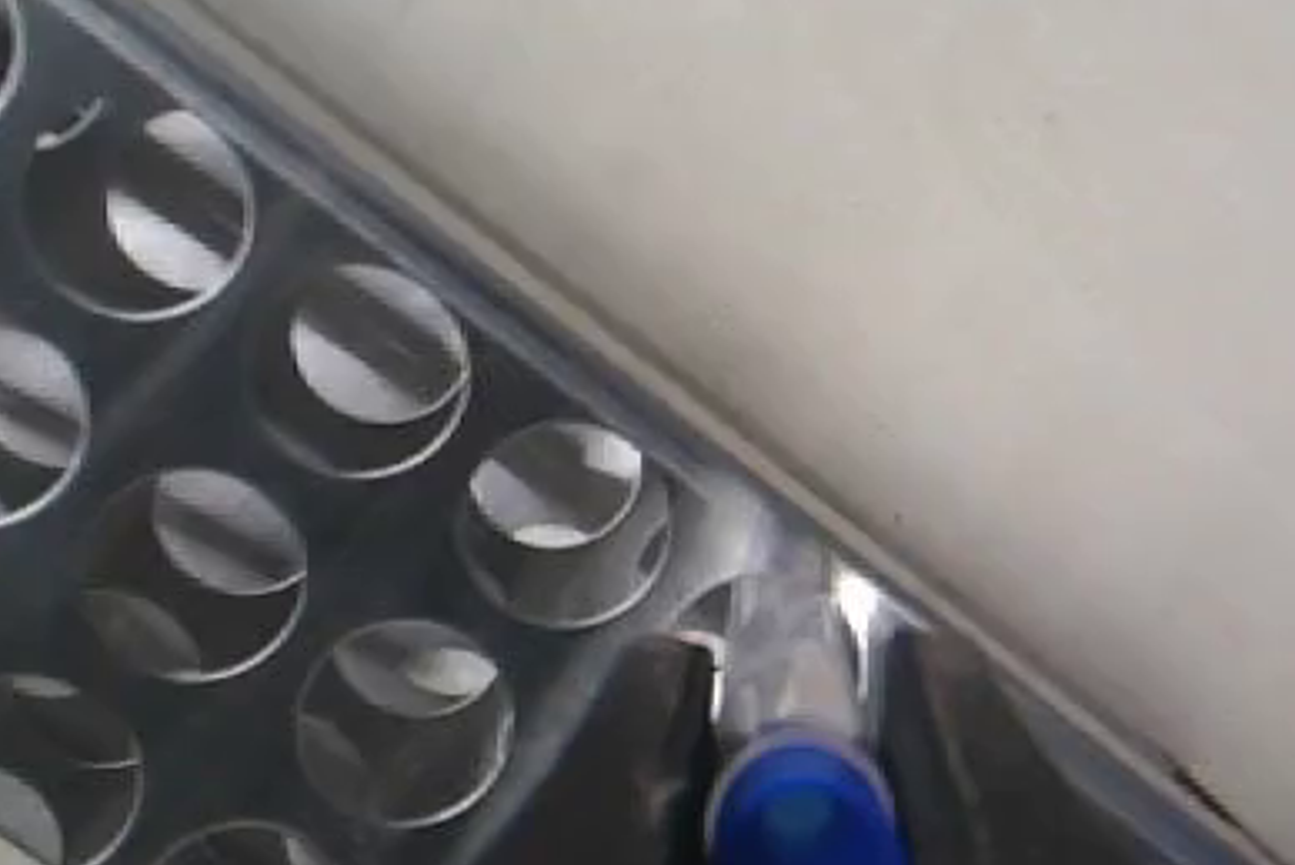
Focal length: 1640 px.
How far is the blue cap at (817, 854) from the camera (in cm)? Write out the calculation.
Physical size ~ 1.1 cm
Edges: (712, 854), (902, 854)
Size in the image = 902 - 712 = 190 px
Distance from the camera = focal length * physical size / size in the image = 1640 * 1.1 / 190 = 9.5 cm
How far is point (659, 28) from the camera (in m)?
0.248
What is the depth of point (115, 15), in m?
0.156
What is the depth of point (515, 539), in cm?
16.9
